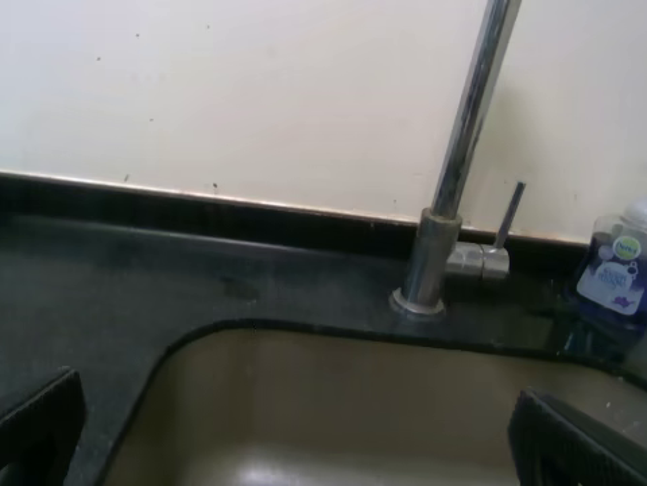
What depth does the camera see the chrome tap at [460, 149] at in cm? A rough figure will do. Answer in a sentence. Looking through the camera, the chrome tap at [460, 149] is about 37 cm away.
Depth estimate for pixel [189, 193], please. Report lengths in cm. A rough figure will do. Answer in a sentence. The distance between the lens and pixel [189, 193] is 49 cm.
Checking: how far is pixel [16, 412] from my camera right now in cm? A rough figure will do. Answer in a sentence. Seen from the camera, pixel [16, 412] lies at a depth of 7 cm.
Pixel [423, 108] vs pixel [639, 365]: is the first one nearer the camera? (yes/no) no
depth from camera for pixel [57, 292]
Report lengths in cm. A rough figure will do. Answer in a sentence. The image puts pixel [57, 292] at a depth of 37 cm.
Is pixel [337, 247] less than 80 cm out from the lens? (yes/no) yes
